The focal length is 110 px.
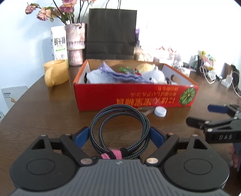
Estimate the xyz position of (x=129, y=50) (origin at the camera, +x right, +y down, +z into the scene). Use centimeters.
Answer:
(5.0, -26.6, 55.8)

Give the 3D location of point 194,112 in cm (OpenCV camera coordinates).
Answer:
(21.9, 3.3, 27.5)

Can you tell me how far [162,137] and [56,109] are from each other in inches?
9.89

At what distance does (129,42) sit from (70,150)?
0.583m

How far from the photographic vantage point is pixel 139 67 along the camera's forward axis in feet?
1.126

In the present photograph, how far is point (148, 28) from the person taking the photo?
1.611 ft

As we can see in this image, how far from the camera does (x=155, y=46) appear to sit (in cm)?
53.3

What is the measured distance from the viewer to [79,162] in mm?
56

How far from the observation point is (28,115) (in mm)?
218

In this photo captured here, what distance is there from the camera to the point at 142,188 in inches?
1.49

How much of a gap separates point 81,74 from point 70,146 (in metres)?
0.231

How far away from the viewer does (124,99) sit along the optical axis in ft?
0.802

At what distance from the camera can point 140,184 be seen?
0.041 meters

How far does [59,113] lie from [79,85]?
3.64 inches

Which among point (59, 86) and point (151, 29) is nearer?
point (59, 86)

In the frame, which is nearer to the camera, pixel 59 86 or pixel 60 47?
pixel 59 86

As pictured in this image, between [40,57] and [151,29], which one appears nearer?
[151,29]

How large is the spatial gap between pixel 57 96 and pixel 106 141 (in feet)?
0.699

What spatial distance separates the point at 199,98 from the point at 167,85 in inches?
8.70

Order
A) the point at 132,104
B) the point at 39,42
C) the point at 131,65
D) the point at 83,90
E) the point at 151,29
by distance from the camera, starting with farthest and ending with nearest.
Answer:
the point at 39,42 > the point at 151,29 > the point at 131,65 > the point at 132,104 > the point at 83,90

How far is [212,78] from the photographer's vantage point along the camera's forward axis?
61.0cm

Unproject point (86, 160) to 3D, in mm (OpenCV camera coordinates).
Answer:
(-20, 36, 58)

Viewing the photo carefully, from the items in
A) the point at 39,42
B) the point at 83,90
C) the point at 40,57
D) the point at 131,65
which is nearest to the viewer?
the point at 83,90
